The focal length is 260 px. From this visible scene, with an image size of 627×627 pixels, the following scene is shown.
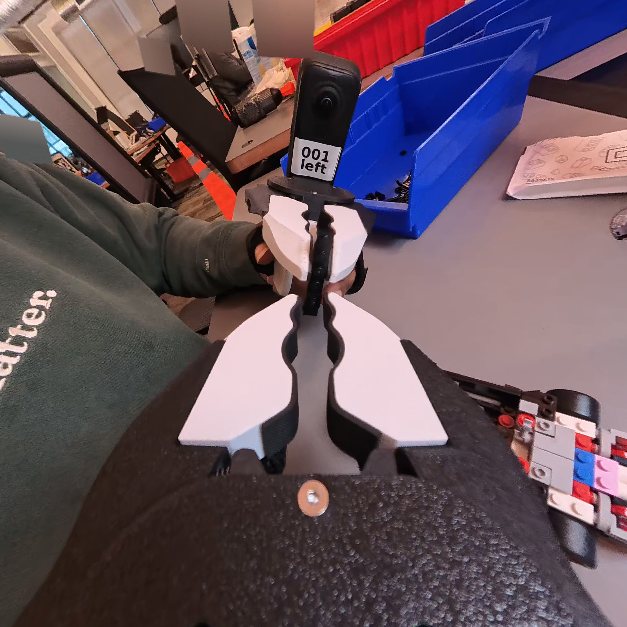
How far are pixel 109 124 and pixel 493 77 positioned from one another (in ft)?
17.17

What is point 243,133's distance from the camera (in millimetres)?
828

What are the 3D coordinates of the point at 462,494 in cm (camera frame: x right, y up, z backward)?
(3.0, -3.7, -5.4)

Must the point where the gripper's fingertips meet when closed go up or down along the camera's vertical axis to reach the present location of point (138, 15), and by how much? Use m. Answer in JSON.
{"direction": "up", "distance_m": 4.934}

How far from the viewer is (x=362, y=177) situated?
462 millimetres

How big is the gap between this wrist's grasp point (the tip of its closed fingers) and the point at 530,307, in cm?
18.8

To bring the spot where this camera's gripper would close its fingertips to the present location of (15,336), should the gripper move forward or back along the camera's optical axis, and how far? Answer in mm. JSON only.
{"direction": "forward", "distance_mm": 31}

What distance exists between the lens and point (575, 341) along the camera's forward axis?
0.18 metres

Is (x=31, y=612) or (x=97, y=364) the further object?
(x=97, y=364)

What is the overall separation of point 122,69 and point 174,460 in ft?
23.33

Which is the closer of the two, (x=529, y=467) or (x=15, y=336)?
(x=529, y=467)

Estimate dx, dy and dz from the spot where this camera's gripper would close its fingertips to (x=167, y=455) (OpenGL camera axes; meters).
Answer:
(-0.033, -0.041, 0.084)

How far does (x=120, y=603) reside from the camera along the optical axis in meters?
0.04

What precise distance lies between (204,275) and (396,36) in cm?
70.6

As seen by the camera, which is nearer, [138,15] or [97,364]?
[97,364]

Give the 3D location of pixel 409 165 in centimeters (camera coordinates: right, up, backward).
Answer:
(15.4, 23.7, -42.1)

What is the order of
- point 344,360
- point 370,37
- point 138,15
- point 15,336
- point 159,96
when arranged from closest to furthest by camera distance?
point 344,360 → point 15,336 → point 370,37 → point 159,96 → point 138,15

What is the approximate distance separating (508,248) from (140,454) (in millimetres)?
315

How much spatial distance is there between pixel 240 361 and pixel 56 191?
0.33 metres

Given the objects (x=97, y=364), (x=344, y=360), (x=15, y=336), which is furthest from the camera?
(x=97, y=364)

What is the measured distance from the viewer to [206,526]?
46 mm

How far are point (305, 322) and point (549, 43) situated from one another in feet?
1.95

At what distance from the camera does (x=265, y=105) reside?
0.82 m

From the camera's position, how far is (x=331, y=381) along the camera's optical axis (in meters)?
0.08

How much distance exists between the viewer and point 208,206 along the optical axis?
10.343 ft

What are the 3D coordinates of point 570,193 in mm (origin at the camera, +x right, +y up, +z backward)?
(255, 118, -260)

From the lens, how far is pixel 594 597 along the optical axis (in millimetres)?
120
